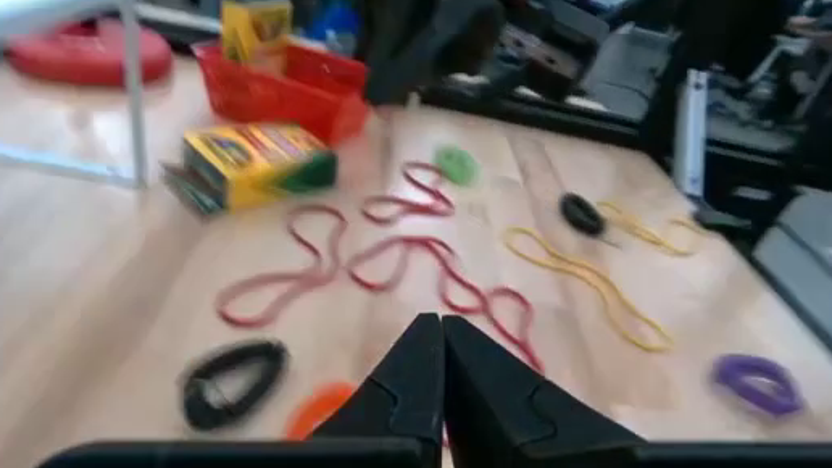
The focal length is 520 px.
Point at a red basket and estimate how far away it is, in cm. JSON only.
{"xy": [310, 99], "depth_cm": 44.3}
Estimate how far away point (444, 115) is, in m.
0.62
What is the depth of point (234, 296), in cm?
30.0
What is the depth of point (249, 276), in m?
0.32
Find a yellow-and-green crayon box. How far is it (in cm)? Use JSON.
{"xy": [263, 163], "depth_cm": 38.2}
